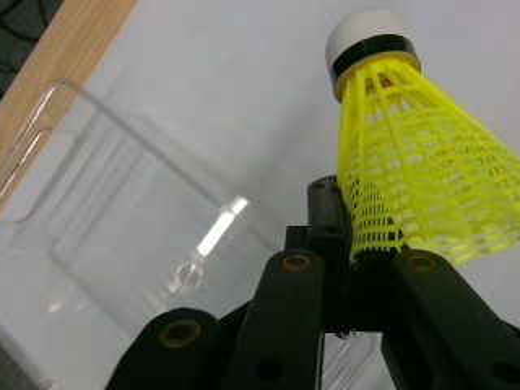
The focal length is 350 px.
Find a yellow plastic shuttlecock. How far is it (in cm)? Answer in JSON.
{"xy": [437, 179], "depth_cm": 8.0}
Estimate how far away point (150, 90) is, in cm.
29.7
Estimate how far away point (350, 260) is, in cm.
8.4
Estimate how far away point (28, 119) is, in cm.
33.0
